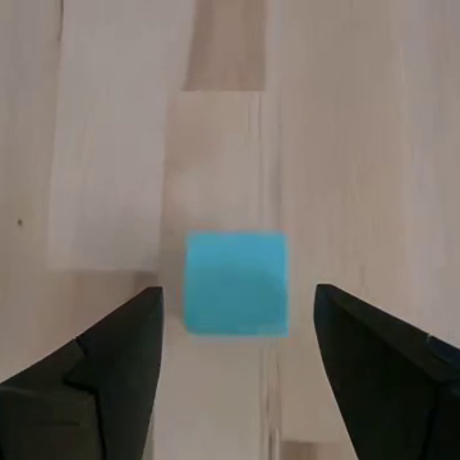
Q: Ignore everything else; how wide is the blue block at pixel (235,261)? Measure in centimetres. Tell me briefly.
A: I'd say 2.9 cm.
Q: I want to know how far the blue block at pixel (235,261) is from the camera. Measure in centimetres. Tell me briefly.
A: 12.0 cm.
